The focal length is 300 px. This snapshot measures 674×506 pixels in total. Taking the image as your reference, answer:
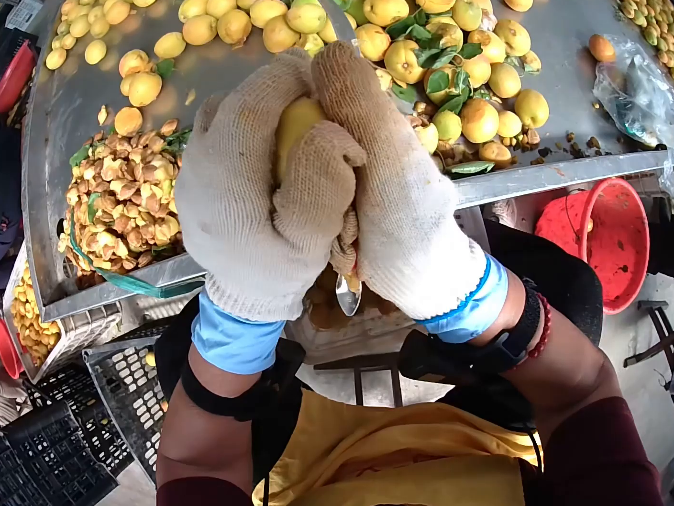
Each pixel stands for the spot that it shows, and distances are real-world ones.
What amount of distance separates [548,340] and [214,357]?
224 mm

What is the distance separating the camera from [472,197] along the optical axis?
249 mm

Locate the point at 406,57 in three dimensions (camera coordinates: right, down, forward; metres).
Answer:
(0.075, -0.205, 0.253)

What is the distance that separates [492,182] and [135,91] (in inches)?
17.90

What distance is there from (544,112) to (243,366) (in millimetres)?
397

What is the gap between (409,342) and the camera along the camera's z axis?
0.20 metres

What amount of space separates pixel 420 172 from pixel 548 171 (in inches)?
9.14

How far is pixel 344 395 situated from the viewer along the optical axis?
75.9 centimetres

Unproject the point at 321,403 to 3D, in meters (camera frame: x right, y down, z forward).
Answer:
(-0.019, 0.200, 0.357)

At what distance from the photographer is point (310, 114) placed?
0.11 metres

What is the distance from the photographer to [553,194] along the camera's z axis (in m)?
0.71

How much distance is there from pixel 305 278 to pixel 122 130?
379mm

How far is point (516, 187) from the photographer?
0.804 feet

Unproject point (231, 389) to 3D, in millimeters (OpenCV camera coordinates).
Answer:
(-71, 93, 177)

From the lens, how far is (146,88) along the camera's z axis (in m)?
0.30

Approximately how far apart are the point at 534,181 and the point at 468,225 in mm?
220

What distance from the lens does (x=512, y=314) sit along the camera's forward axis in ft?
0.50

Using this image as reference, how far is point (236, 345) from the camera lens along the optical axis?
0.16 m
